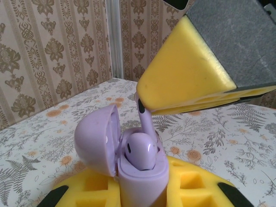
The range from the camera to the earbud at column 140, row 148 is 6.2cm.
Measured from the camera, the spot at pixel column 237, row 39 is 6.3cm away.
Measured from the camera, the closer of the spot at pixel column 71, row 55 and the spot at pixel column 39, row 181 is the spot at pixel column 39, row 181.
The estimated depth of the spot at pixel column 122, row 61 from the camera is 78.8cm.
